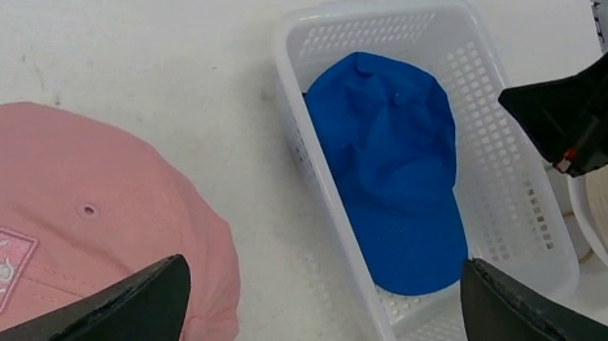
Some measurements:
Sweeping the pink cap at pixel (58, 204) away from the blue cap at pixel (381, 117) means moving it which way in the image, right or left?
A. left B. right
A
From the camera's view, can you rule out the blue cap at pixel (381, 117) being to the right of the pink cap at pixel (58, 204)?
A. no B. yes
A
